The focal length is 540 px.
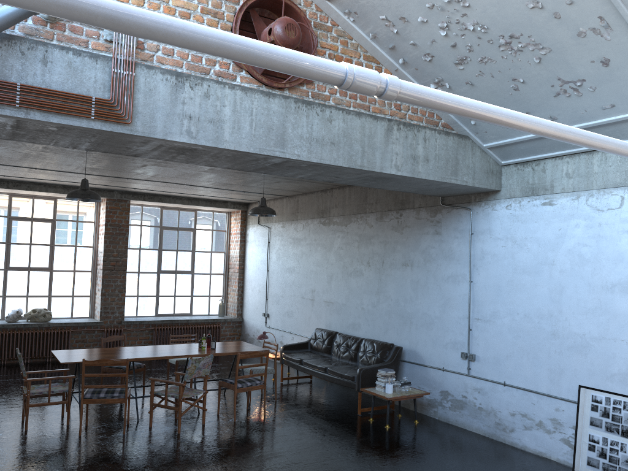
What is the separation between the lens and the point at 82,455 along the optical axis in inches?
248

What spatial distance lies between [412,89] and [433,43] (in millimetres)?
3919

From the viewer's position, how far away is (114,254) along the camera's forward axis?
12825 mm

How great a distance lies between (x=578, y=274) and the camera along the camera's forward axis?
21.5 feet

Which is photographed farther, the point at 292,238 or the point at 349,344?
the point at 292,238

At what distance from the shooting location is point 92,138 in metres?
5.16

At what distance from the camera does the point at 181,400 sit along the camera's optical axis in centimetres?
723

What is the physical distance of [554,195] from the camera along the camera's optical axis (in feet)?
22.6

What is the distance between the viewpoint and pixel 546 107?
6160 mm

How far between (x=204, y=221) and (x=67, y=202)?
11.4 feet

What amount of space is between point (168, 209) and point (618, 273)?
11.0m

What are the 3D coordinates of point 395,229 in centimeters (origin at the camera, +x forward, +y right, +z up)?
(943, 142, 11)

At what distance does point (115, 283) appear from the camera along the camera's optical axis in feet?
42.0

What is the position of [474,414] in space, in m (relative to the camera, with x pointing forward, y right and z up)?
(7.75, 2.29, -2.55)

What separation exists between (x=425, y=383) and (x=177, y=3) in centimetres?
646

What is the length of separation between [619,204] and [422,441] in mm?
3851

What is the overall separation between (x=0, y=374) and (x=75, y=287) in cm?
299

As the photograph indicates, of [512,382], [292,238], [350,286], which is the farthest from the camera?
[292,238]

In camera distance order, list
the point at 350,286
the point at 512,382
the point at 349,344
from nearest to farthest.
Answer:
the point at 512,382 → the point at 349,344 → the point at 350,286

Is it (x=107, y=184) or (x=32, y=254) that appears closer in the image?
(x=107, y=184)

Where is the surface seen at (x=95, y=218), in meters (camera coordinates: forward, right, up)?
(13.29, -5.33, 0.43)

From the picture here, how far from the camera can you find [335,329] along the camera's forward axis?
10.8 m

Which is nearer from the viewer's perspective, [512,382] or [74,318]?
[512,382]
